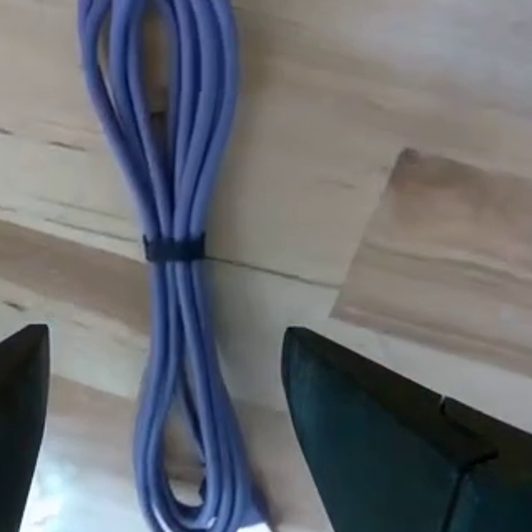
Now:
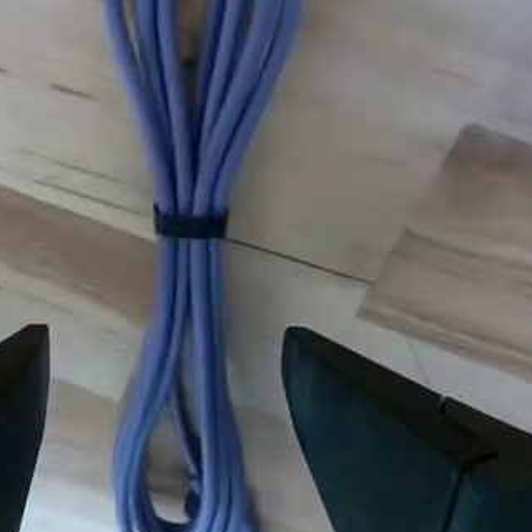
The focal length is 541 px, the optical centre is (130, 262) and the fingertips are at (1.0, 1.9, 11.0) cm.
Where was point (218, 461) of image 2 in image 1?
[220, 452]
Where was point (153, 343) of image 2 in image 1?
[154, 350]
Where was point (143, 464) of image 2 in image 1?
[160, 455]
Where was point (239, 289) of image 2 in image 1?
[224, 299]
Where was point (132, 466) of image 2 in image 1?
[147, 458]
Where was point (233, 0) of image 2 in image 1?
[187, 59]
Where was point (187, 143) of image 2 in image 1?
[163, 180]
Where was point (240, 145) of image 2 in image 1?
[207, 179]
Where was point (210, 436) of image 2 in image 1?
[210, 430]
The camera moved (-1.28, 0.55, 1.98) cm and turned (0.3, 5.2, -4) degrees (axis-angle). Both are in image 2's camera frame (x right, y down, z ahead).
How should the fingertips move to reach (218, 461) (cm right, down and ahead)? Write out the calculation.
In image 1: (220, 452)
Lens distortion: small
Without the rotation = (220, 452) rotated by (-0.3, -5.2, 4) degrees = (157, 457)
Parallax in x = 157 - 218 = -61 px
Pixels from centre = 157 - 130 = 27 px
Depth = (focal length * move right - pixels from centre * move ahead) / parallax = (541 * (-1.28) - 27 * 1.98) / (-61) = (-692.48 - 53.46) / (-61) = -745.94 / (-61) = 12.2 cm
Right of the camera = (x - centre x) * depth / focal length = (218 - 130) * 12.2 / 541 = 2.0 cm
Down from the camera = (y - centre y) * depth / focal length = (461 - 262) * 12.2 / 541 = 4.5 cm
Offset = (right, down, depth) - fingertips = (2.0, 4.5, 12.2) - (1.0, 1.9, 11.0) = (1.0, 2.6, 1.2) cm
Would the fingertips close on that exact spot? no
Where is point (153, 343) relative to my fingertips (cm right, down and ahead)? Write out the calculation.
In image 1: (154, 350)
Lens distortion: small
Without the rotation = (154, 350) rotated by (-0.3, -5.2, 4) degrees = (99, 353)
Parallax in x = 99 - 153 = -54 px
Pixels from centre = 99 - 130 = -31 px
Depth = (focal length * move right - pixels from centre * move ahead) / parallax = (541 * (-1.28) - (-31) * 1.98) / (-54) = (-692.48 - (-61.38)) / (-54) = -631.1 / (-54) = 11.7 cm
Right of the camera = (x - centre x) * depth / focal length = (153 - 130) * 11.7 / 541 = 0.5 cm
Down from the camera = (y - centre y) * depth / focal length = (343 - 262) * 11.7 / 541 = 1.8 cm
Offset = (right, down, depth) - fingertips = (0.5, 1.8, 11.7) - (1.0, 1.9, 11.0) = (-0.5, -0.1, 0.7) cm
Would the fingertips close on that exact spot? maybe
